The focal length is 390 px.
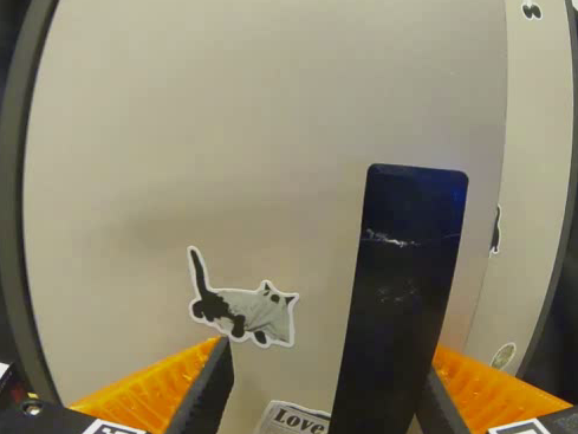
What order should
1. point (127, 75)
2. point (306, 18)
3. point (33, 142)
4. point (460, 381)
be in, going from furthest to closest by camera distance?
point (33, 142) → point (127, 75) → point (306, 18) → point (460, 381)

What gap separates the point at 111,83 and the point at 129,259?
9.5 centimetres

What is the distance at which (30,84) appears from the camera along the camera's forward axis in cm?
17.3

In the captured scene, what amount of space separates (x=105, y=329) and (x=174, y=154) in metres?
0.115

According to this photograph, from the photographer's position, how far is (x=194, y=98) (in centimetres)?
14.7

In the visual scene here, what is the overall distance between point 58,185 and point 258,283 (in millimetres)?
122

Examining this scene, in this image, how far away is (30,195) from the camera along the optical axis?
0.182m

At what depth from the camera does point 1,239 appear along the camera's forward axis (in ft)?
0.621

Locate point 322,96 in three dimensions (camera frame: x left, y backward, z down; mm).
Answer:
(-12, -133, -51)

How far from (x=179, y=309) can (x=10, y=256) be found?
0.130 metres

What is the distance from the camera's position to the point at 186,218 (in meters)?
0.155

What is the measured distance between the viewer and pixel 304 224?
0.465 feet

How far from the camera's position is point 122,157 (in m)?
0.160

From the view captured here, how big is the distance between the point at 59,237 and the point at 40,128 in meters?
0.069

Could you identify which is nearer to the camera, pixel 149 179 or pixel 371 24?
pixel 371 24

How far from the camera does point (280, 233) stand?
14.5 cm

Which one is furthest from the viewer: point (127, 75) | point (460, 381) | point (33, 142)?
point (33, 142)

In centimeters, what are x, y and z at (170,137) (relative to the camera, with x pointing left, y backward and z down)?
(5.1, -15.2, -3.7)

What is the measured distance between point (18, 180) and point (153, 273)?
0.113 meters

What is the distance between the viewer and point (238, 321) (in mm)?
156

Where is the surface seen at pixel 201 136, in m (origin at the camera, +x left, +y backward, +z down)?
(0.036, -0.148, -0.037)

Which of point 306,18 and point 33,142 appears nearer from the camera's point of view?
point 306,18
